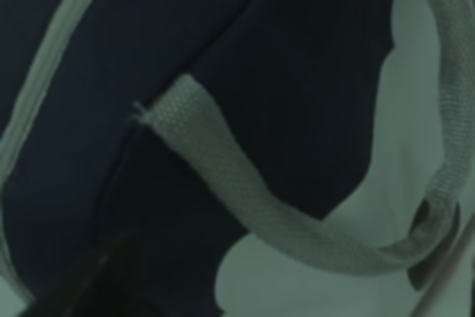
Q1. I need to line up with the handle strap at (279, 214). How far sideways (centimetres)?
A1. 0.6 cm to the left

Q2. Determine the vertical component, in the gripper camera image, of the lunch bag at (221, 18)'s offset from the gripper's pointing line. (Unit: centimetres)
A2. 1.7 cm up

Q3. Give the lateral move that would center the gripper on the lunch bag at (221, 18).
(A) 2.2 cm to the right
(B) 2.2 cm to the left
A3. (B)

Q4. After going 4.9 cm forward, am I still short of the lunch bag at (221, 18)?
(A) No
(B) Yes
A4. (B)

